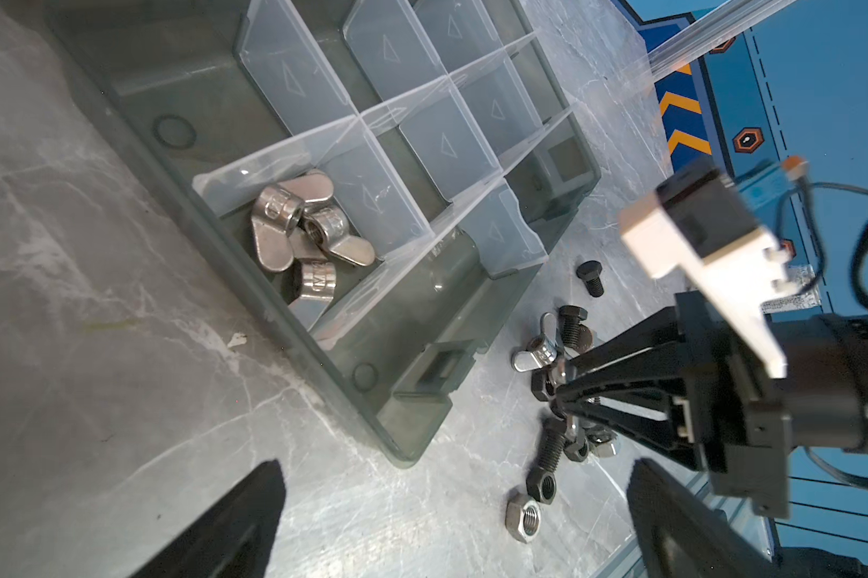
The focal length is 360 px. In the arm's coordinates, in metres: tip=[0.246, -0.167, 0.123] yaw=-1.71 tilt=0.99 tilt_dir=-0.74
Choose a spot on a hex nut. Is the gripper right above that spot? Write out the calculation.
Hex nut: pixel (522, 508)
Spot straight below the gripper: (301, 445)
Offset right in the image ≈ 0.147 m
Offset up in the image ≈ -0.048 m
Image right, in the arm's axes = (cos(yaw), sin(yaw)) = (cos(-1.71), sin(-1.71)) = (-0.139, -0.990)
Image up, in the arm's axes = (-sin(yaw), cos(yaw)) = (0.990, -0.139)
Move = offset right * image right + offset up * image up = 0.147 * (-0.139, -0.990) + (-0.048) * (0.990, -0.139) = (-0.068, -0.139) m
New position = tip + move = (0.246, -0.167) + (-0.068, -0.139) = (0.178, -0.306) m
Distance to move = sqrt((-0.068)^2 + (-0.139)^2) = 0.155 m
Lined up (within 0.02 m)? 0.155 >= 0.02, so no
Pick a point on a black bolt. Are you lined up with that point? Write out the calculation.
Black bolt: pixel (590, 269)
Spot straight below the gripper: (301, 445)
Offset right in the image ≈ 0.263 m
Offset up in the image ≈ 0.134 m
Image right, in the arm's axes = (cos(yaw), sin(yaw)) = (cos(-1.71), sin(-1.71)) = (-0.139, -0.990)
Image up, in the arm's axes = (-sin(yaw), cos(yaw)) = (0.990, -0.139)
Move = offset right * image right + offset up * image up = 0.263 * (-0.139, -0.990) + 0.134 * (0.990, -0.139) = (0.096, -0.279) m
New position = tip + move = (0.246, -0.167) + (0.096, -0.279) = (0.342, -0.446) m
Distance to move = sqrt(0.096^2 + (-0.279)^2) = 0.295 m
Lined up (within 0.02 m)? 0.295 >= 0.02, so no
